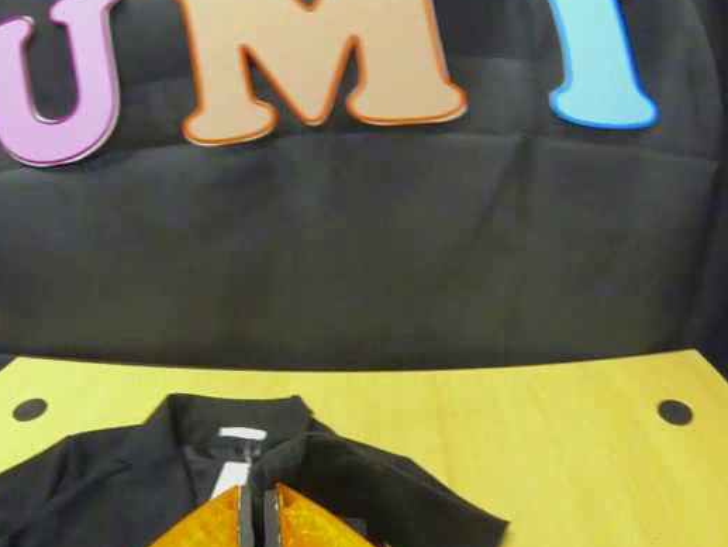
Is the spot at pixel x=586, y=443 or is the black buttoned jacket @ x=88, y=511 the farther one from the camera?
the spot at pixel x=586, y=443
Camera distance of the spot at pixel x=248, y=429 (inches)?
around 19.6 inches
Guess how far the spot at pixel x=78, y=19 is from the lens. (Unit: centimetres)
around 50.4 centimetres
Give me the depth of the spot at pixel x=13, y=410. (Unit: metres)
around 0.489 metres
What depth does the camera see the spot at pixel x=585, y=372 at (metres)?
around 0.634 metres
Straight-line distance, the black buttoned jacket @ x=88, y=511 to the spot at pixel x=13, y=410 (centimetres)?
around 27.0 centimetres
